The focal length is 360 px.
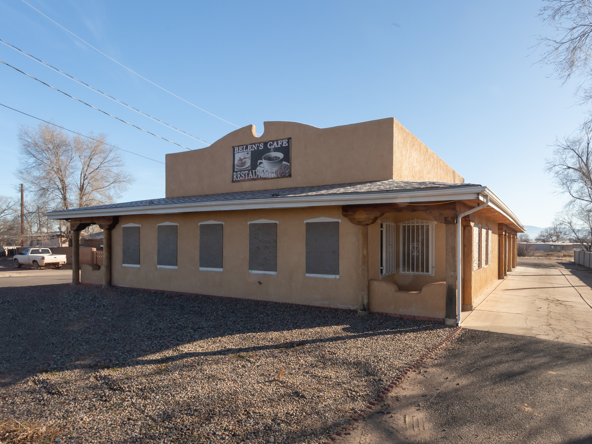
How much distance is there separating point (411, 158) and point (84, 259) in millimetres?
22425

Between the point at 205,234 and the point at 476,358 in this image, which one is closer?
the point at 476,358

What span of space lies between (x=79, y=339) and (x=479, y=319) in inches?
318

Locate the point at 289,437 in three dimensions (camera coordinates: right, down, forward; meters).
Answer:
(-0.05, 1.95, 3.30)

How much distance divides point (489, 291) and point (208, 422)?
37.9 feet

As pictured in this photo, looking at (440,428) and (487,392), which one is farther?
(487,392)

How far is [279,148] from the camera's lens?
1172cm

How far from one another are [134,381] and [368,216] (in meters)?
5.55

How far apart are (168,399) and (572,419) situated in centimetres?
425

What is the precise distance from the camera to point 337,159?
10.6 metres

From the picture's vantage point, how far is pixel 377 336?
6673 mm

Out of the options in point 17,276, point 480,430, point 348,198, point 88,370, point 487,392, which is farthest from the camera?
point 17,276

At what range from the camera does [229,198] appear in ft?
34.4

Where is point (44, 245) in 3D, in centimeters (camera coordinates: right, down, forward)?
(-3169, 289, 4693)

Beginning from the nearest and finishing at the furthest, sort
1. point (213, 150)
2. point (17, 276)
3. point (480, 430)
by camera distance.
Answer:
point (480, 430)
point (213, 150)
point (17, 276)

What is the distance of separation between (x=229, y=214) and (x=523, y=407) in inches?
337

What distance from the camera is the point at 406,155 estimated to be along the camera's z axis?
424 inches

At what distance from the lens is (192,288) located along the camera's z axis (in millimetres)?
11564

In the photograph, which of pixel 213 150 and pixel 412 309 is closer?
pixel 412 309

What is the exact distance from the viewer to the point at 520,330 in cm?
705

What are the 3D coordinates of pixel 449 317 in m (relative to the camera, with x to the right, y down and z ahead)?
(3.18, 1.97, 7.47)

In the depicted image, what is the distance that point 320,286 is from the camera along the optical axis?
9.25m

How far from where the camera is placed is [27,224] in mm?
47020
